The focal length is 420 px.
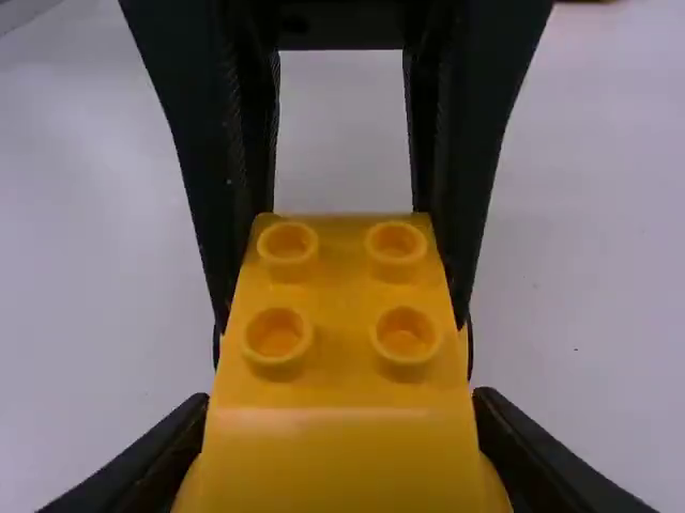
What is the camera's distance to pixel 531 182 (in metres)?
0.18

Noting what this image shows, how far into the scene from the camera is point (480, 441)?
7.1 cm

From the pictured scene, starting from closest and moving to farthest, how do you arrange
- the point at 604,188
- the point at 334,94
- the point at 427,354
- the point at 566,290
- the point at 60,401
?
the point at 427,354
the point at 60,401
the point at 566,290
the point at 604,188
the point at 334,94

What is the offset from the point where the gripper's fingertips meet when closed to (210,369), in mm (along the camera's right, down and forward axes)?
(-39, -4, 25)

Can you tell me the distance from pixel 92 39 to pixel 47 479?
320mm

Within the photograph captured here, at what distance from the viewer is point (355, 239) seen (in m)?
0.08

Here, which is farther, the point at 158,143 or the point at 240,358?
the point at 158,143

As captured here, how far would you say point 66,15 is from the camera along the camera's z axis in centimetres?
34.4

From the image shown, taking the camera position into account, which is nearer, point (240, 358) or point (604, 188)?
point (240, 358)

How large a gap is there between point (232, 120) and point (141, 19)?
0.061 ft

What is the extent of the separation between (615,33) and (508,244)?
0.862ft

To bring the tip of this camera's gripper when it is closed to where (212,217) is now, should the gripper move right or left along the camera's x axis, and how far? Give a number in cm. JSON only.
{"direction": "left", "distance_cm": 2.3}

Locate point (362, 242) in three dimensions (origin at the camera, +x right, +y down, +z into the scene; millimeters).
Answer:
(3, -4, 78)

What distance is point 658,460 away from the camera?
0.10 m

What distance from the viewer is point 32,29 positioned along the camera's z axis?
0.32 m

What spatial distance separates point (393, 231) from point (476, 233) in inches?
0.61

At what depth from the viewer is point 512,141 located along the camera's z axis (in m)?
0.20

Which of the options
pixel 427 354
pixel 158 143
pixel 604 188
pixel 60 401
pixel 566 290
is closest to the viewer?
pixel 427 354

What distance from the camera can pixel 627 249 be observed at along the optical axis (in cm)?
15.2

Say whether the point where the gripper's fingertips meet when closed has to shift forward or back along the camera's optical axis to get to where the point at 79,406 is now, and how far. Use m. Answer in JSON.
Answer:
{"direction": "forward", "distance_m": 0.018}

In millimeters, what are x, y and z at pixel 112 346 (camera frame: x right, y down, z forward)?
(-69, 26, 125)

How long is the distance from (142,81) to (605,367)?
27.9cm

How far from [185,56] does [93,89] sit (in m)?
0.23

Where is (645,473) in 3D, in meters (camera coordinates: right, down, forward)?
(0.073, 0.051, 0.100)

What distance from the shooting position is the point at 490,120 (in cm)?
6.8

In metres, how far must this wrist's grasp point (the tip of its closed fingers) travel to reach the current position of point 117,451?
0.06

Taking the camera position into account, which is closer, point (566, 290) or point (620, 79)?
point (566, 290)
